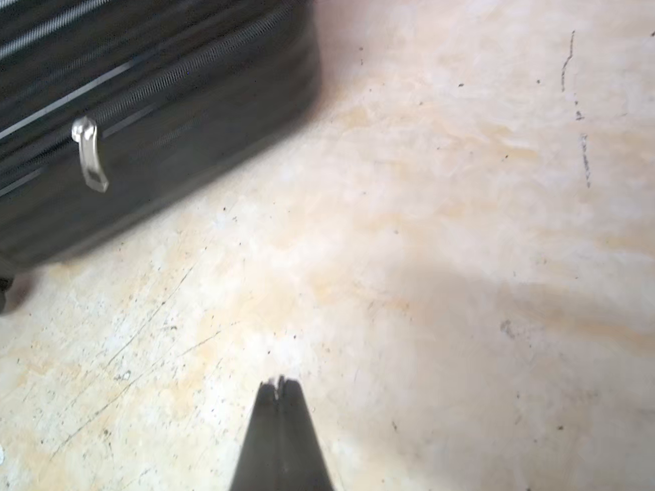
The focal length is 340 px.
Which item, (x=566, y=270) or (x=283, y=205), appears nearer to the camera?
(x=566, y=270)

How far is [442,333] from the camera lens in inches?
8.64

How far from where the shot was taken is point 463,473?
0.189 metres

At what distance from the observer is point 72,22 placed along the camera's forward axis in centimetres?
15.3

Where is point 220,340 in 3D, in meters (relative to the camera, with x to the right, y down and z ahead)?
(-0.081, 0.066, 0.247)

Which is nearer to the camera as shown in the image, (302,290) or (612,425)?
(612,425)

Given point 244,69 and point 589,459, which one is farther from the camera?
point 244,69

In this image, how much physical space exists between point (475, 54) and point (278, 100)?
192 millimetres

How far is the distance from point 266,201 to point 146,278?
0.127 meters

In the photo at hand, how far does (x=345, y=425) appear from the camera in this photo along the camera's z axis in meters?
0.207

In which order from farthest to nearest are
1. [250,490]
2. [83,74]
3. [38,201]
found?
[38,201]
[83,74]
[250,490]

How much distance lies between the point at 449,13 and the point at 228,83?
0.267 m

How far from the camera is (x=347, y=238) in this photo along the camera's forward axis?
0.262 m

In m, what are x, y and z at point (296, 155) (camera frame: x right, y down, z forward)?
(-0.030, -0.079, 0.312)

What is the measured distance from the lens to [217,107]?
0.777 feet

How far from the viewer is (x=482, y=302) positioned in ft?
0.733

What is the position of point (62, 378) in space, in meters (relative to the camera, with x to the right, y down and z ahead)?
(-0.226, 0.106, 0.260)

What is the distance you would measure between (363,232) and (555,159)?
0.135 m

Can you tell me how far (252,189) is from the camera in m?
0.305

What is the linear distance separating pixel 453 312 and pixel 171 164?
225mm

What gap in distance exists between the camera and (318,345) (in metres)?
0.231

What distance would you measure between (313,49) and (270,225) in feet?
0.448

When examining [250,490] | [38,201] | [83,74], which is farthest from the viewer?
[38,201]
